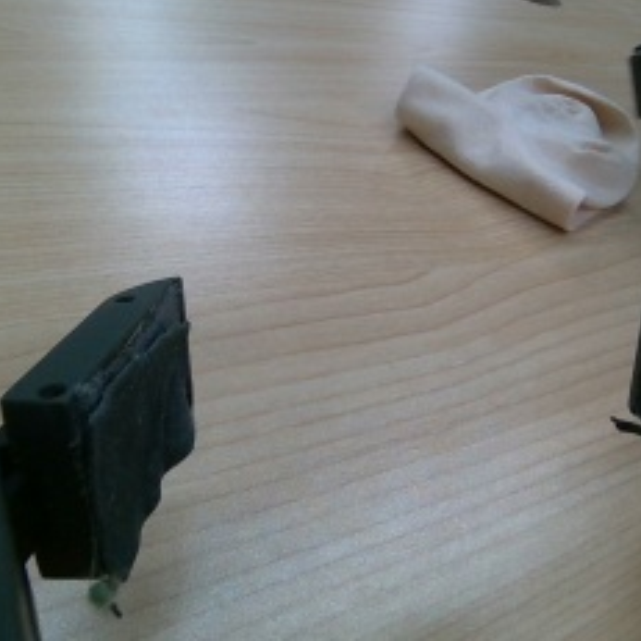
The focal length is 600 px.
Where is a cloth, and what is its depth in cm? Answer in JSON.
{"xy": [534, 134], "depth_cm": 23.2}
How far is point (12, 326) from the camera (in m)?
0.14
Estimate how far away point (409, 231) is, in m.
0.20
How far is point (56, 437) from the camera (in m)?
0.06
